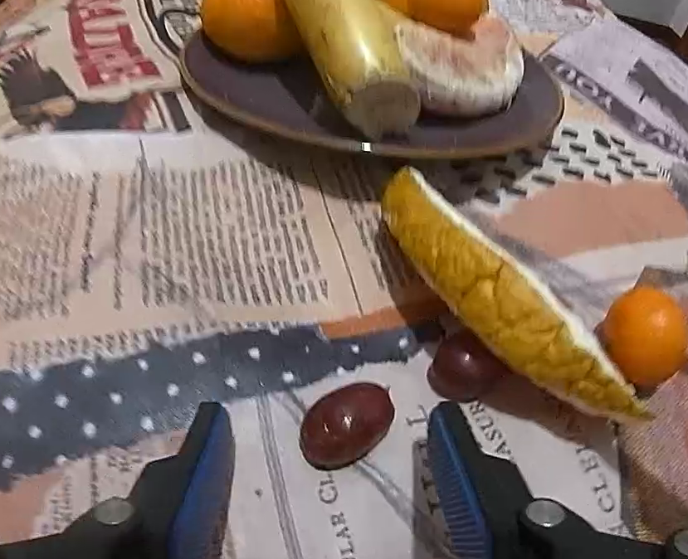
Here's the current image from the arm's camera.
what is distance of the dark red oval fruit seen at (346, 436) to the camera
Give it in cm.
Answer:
Somewhere near 12.8 centimeters.
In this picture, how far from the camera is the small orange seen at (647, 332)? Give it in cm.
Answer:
The small orange seen at (647, 332) sits about 14.3 centimeters away.
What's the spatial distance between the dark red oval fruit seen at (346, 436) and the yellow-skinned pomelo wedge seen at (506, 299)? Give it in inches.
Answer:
Approximately 2.2 inches.
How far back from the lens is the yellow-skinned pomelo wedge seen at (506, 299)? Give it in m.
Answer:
Roughly 0.130 meters from the viewpoint.
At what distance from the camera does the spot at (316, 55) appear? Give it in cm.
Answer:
The camera is 19.0 centimeters from the spot at (316, 55).
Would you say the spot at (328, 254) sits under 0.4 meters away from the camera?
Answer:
yes
